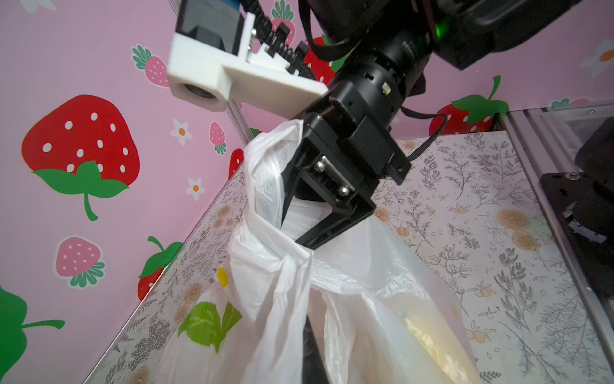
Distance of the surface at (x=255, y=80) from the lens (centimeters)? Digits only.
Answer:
12.3
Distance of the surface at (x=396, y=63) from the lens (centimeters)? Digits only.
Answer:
14.7
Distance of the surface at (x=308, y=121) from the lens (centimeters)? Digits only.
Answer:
11.8
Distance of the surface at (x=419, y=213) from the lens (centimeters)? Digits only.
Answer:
40.3
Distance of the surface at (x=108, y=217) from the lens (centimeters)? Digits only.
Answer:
44.7
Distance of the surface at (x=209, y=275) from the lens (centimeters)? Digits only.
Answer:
46.7
